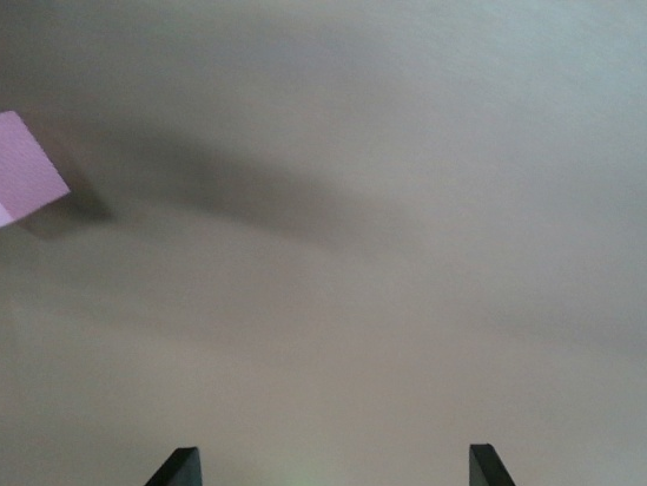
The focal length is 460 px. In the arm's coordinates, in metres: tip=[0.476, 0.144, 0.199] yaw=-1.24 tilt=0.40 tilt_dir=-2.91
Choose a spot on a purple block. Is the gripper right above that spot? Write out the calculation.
Purple block: pixel (25, 182)
Where the gripper would land: (360, 231)
Offset right in the image ≈ -0.213 m
Offset up in the image ≈ 0.049 m
Image right, in the arm's axes = (cos(yaw), sin(yaw)) = (cos(-1.24), sin(-1.24)) = (0.325, -0.946)
Image up, in the arm's axes = (-sin(yaw), cos(yaw)) = (0.946, 0.325)
Move = offset right × image right + offset up × image up = -0.213 × (0.325, -0.946) + 0.049 × (0.946, 0.325) = (-0.023, 0.217) m
Goal = tip + move = (0.476, 0.144) + (-0.023, 0.217) = (0.453, 0.361) m
Length of the move = √((-0.023)² + 0.217²) = 0.218 m
Lined up (within 0.02 m)? 0.218 ≥ 0.02, so no
